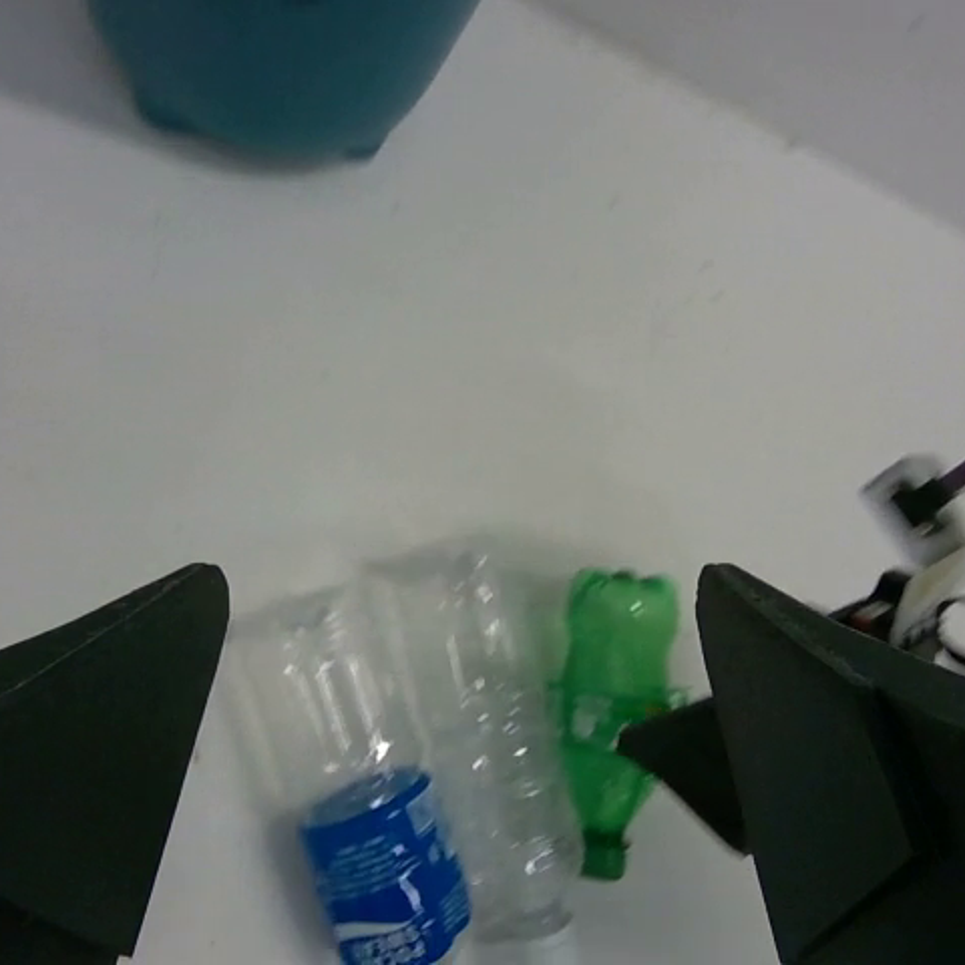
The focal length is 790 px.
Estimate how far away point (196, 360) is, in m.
0.405
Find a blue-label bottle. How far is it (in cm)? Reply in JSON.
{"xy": [374, 885], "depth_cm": 31.8}
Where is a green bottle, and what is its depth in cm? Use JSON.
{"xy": [616, 684], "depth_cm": 40.5}
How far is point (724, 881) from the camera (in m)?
0.450
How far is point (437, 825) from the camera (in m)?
0.337
